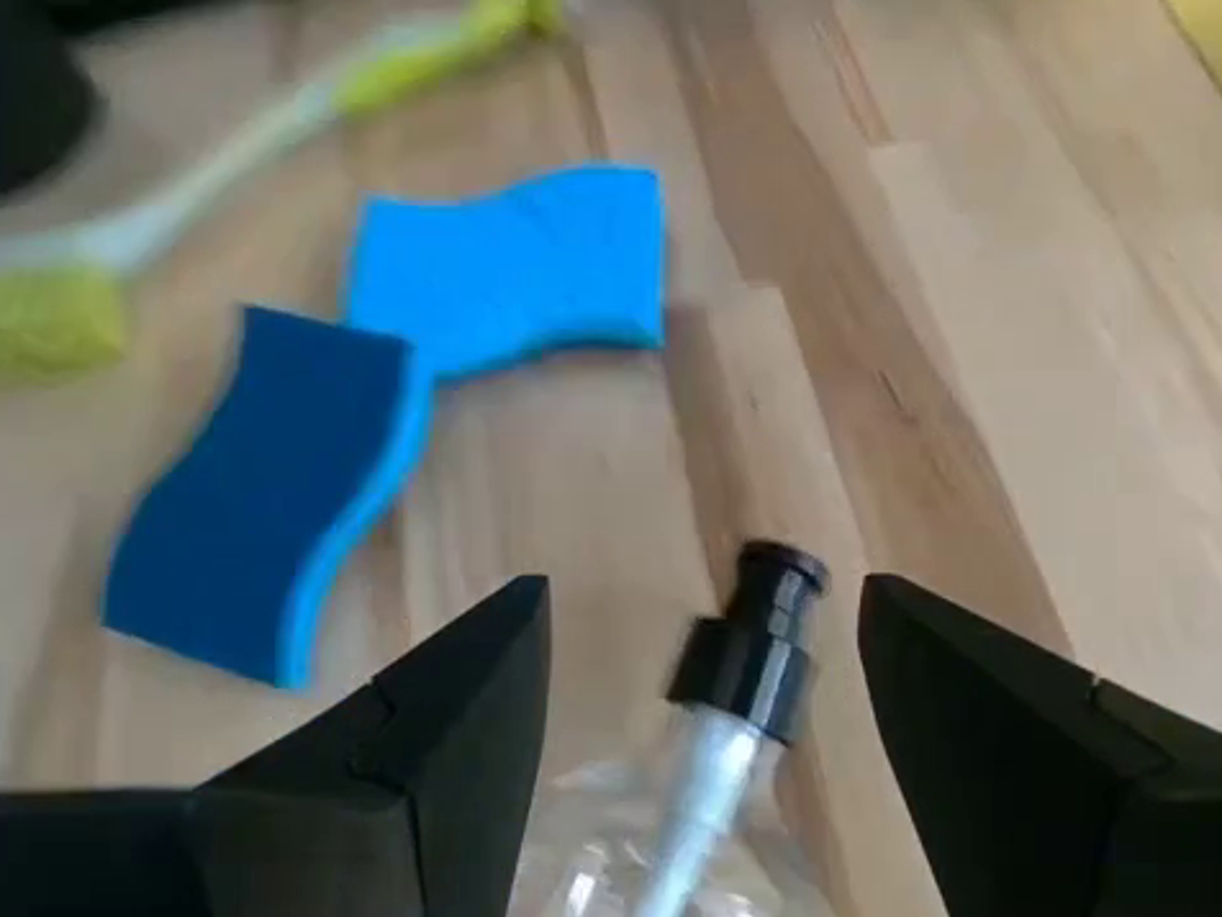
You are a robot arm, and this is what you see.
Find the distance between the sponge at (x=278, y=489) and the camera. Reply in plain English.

Its depth is about 24.2cm.

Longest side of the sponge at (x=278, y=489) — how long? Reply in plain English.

It comes to about 10.4cm.

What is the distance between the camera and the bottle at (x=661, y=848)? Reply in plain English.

The depth is 16.9cm.

